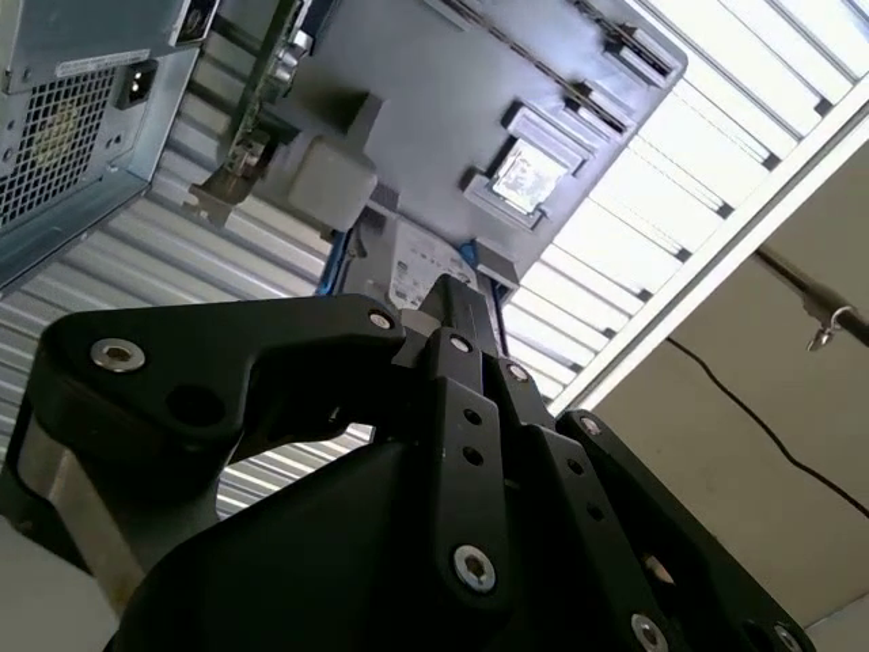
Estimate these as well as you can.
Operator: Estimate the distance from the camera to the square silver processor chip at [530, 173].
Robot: 33.1 centimetres
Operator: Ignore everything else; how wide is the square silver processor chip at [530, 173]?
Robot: 3.7 centimetres
